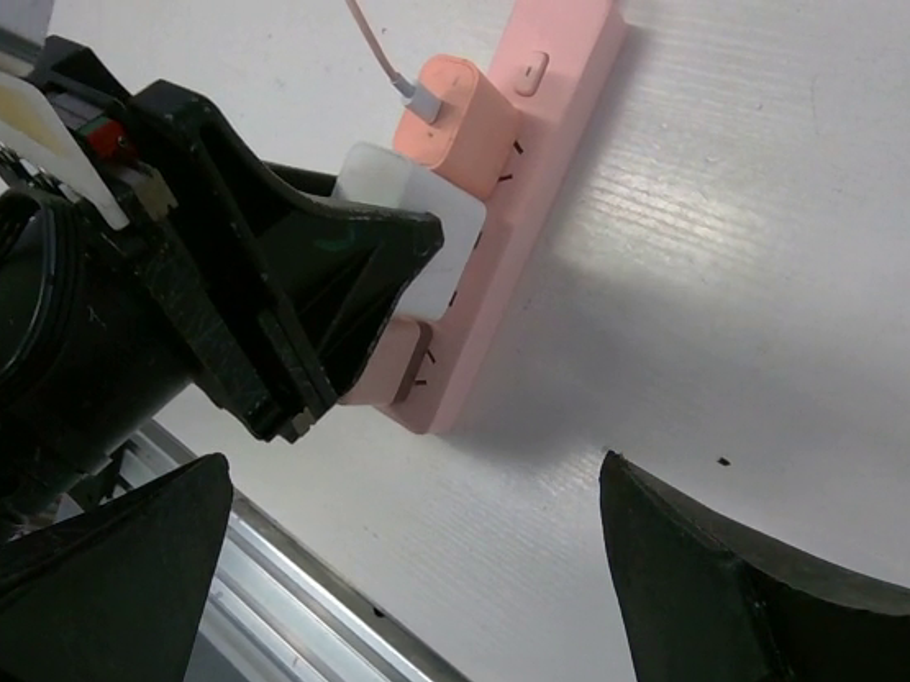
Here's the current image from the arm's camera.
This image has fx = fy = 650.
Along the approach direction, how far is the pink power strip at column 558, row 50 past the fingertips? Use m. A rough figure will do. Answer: 0.19 metres
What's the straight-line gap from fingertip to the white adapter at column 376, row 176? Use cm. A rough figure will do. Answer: 12 centimetres
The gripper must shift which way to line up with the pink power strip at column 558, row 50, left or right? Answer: Right
